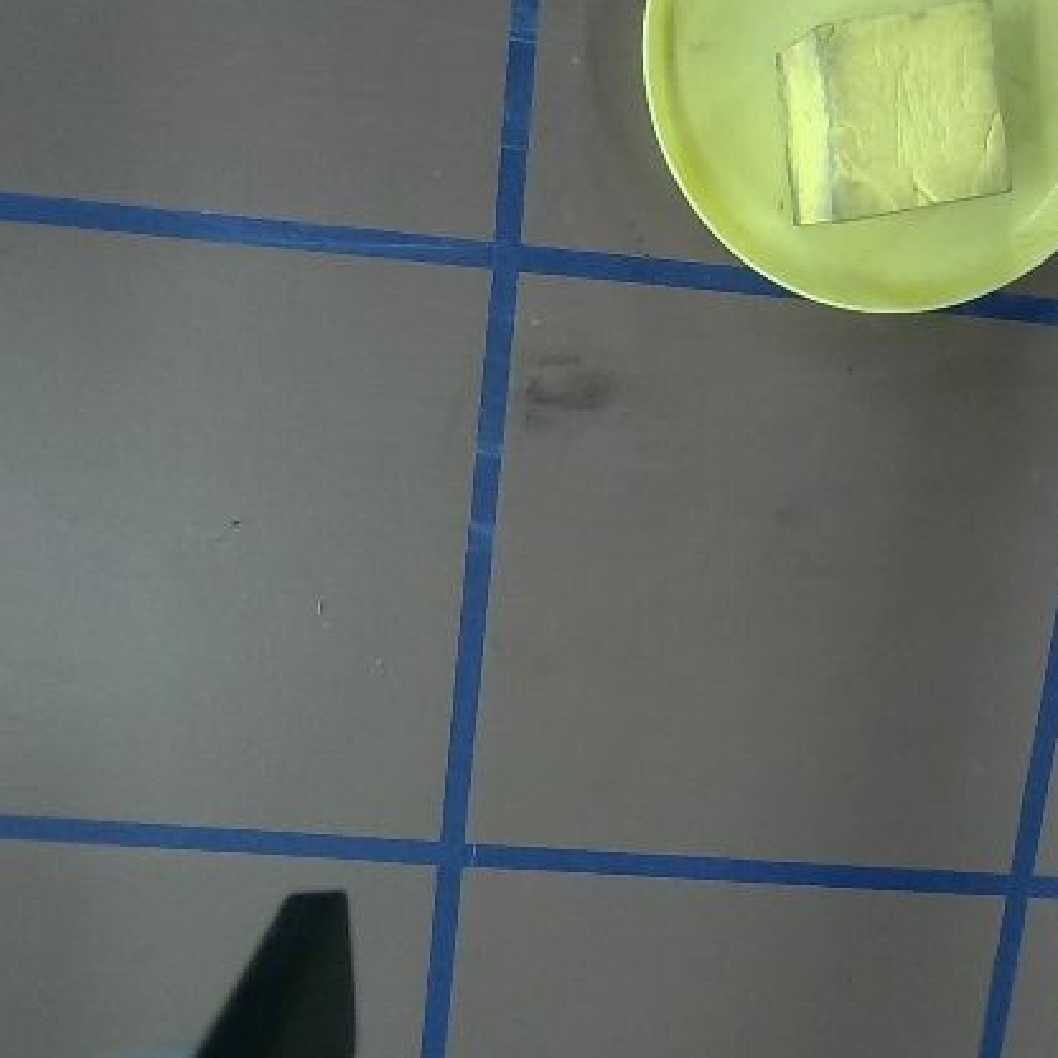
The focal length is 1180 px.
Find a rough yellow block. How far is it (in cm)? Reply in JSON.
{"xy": [893, 118], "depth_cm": 37.5}
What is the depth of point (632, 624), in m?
0.461
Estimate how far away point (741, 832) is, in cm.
48.0
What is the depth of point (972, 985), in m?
0.500
